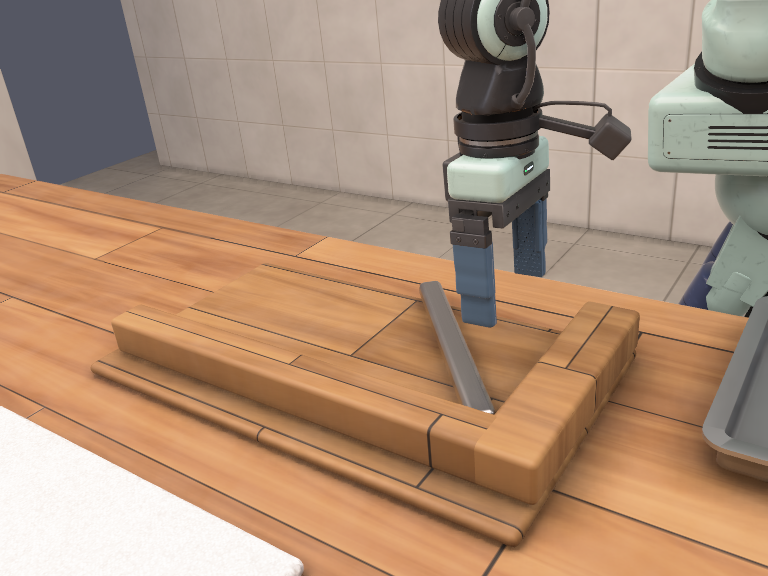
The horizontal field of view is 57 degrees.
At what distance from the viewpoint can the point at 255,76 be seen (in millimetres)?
3367

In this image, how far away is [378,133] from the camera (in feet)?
10.186

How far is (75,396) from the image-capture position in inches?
26.69

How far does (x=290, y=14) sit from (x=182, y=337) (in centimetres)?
274.3

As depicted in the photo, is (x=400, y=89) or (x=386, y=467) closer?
(x=386, y=467)

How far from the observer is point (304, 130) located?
131.44 inches

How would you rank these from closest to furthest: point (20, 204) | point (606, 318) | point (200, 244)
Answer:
point (606, 318) → point (200, 244) → point (20, 204)

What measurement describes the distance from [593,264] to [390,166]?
1.071 meters

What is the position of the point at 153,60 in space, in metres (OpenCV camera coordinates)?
(-1.201, -1.186, 3.722)

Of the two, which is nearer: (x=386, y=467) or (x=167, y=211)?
(x=386, y=467)

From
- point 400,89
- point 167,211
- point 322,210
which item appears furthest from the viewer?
point 322,210

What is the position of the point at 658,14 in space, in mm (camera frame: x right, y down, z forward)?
(877, -874, 2281)

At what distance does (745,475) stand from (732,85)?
19.79 inches

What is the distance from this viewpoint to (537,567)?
454mm

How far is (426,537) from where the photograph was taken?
485 mm

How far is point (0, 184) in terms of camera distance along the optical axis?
4.413 feet

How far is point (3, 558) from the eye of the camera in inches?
19.09

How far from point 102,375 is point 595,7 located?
2199mm

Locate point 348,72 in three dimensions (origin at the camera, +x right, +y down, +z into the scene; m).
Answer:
(-0.152, -0.923, 3.057)

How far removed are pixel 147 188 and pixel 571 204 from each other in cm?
218.1

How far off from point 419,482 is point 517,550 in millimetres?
84

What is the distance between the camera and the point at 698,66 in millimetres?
867

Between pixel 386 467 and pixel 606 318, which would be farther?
pixel 606 318
